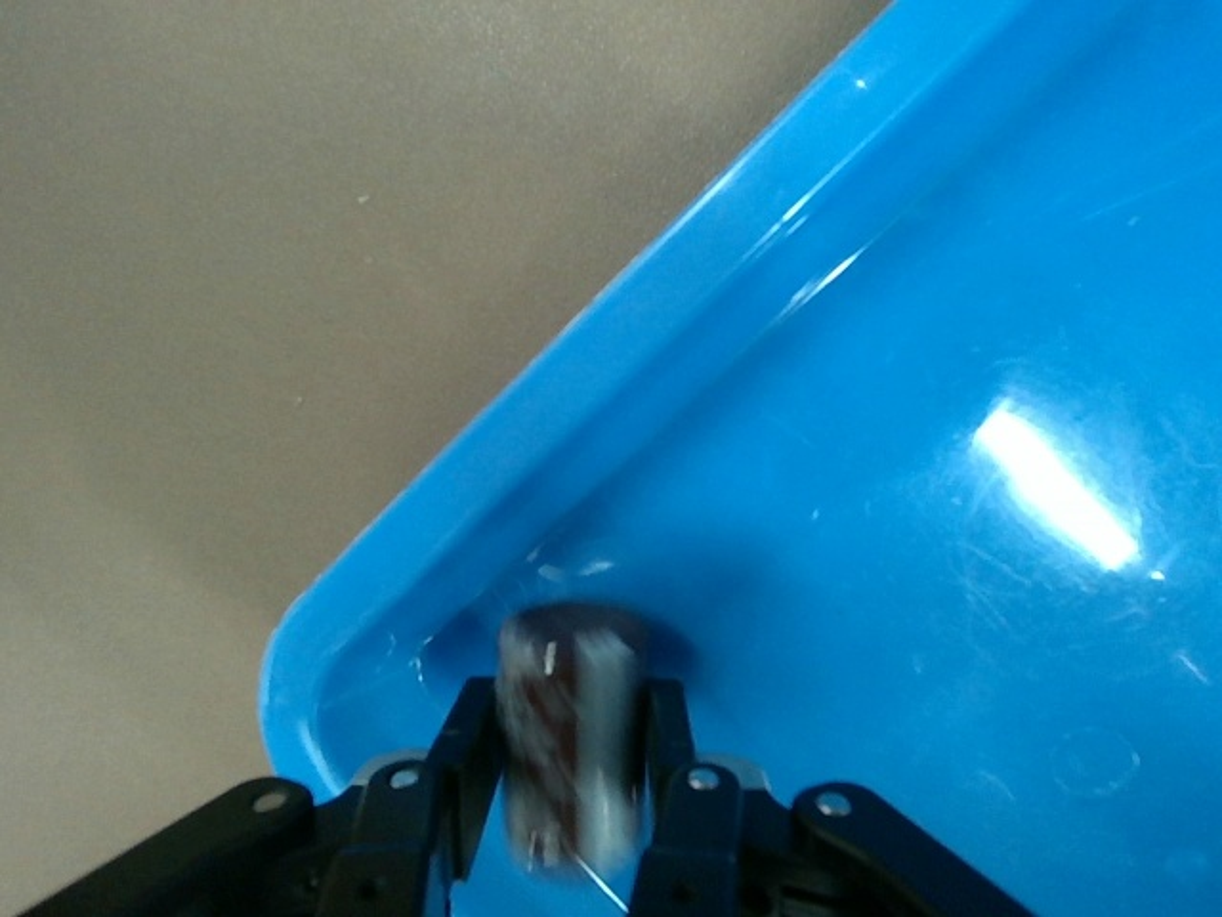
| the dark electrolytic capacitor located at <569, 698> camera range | 13.1 cm. |
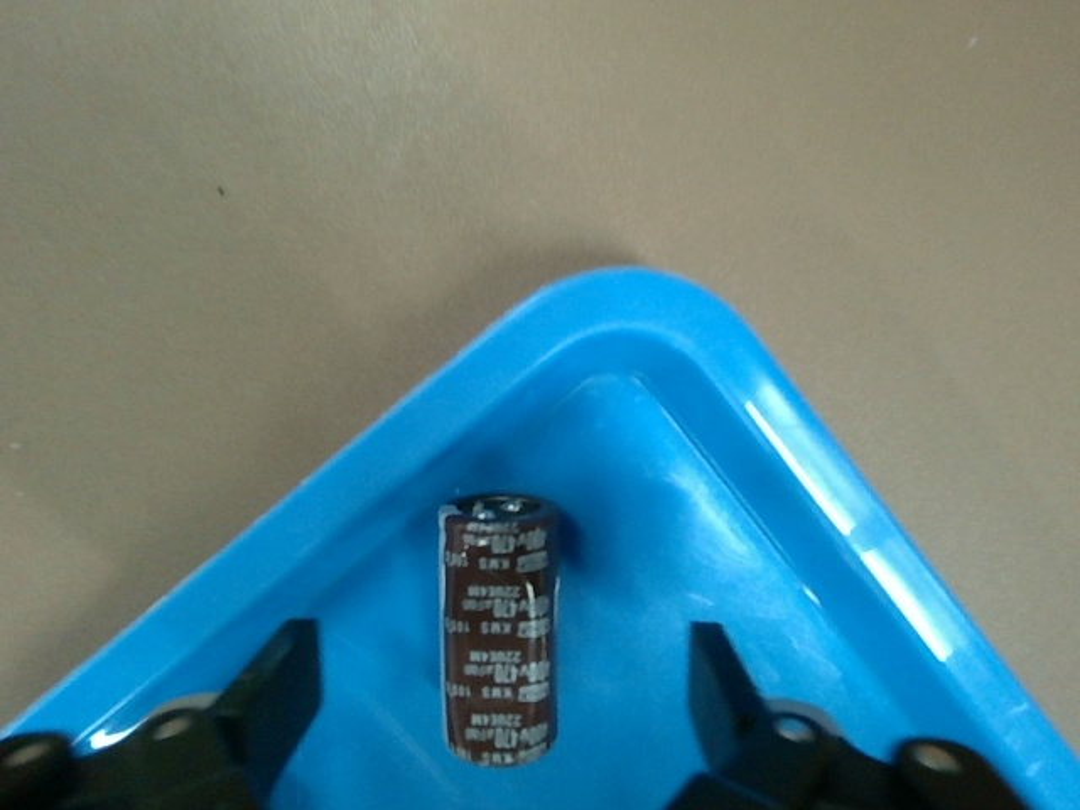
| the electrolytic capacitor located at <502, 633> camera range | 15.3 cm. |
